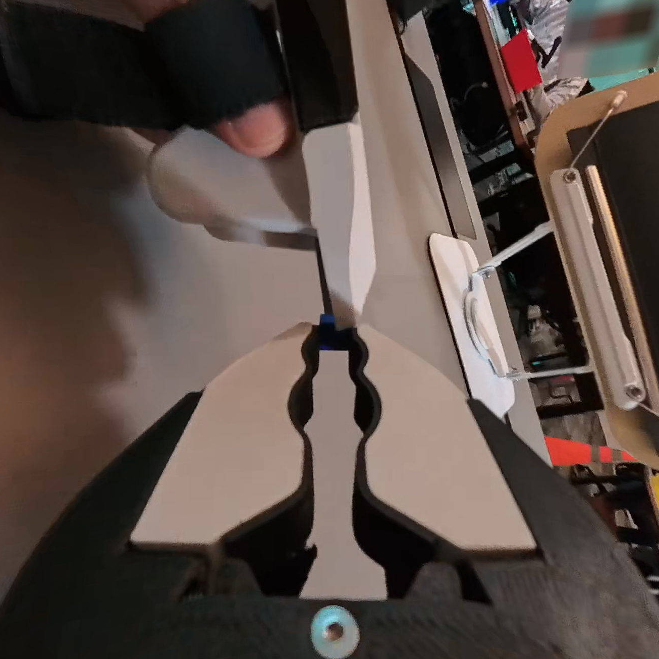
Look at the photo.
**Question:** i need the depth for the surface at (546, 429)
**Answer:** 3.805 meters, roughly.

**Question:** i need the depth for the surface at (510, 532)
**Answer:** 0.065 meters, roughly.

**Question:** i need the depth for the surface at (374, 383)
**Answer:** 0.100 meters, roughly.

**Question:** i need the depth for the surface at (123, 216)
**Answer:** 0.173 meters, roughly.

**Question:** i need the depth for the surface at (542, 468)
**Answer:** 0.077 meters, roughly.

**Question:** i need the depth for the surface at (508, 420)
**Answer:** 0.514 meters, roughly.

